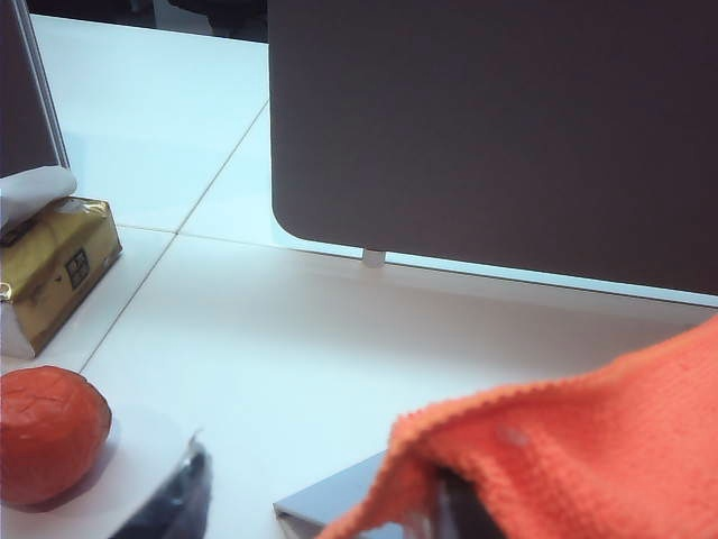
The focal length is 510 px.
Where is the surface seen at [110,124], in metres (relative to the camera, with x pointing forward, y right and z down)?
(0.707, -0.356, -0.202)

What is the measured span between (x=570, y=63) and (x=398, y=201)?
172 millimetres

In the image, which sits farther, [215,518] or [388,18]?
[388,18]

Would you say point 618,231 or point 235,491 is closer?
point 235,491

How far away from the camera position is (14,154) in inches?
18.43

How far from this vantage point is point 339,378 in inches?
15.41

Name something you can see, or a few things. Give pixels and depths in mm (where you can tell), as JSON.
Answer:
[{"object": "table", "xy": [282, 338], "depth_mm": 419}, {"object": "mirror", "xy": [338, 501]}, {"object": "partition", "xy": [494, 125], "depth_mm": 408}]

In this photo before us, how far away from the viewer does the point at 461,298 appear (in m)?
0.48

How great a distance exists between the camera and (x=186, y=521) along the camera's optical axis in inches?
3.34

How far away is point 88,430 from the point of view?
28.2 centimetres

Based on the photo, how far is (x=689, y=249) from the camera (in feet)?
1.53

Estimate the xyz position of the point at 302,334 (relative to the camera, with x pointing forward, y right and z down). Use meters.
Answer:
(0.425, -0.055, 0.053)

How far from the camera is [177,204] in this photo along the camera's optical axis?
562mm

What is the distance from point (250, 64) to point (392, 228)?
65.5 cm

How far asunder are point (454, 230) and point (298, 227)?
14.7cm

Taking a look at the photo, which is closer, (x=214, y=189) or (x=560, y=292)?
(x=560, y=292)

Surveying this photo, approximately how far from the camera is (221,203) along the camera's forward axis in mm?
573

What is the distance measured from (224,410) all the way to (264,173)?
359 millimetres
